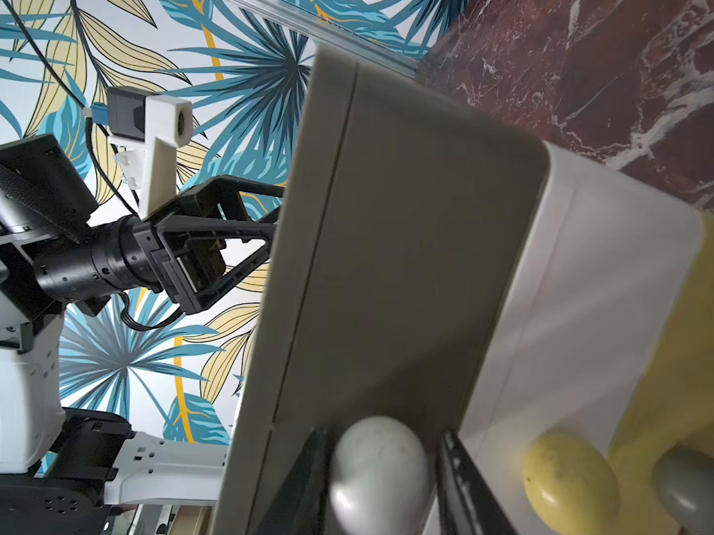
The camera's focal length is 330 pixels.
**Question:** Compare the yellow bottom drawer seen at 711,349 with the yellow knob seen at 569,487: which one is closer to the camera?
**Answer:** The yellow knob.

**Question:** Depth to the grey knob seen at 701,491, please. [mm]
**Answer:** 119 mm.

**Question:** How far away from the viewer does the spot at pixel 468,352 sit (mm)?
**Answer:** 101 mm.

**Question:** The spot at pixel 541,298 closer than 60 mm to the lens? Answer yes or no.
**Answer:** No.

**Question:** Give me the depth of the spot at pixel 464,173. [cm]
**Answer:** 8.8 cm.

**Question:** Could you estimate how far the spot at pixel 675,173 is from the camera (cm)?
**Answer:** 18.3 cm.

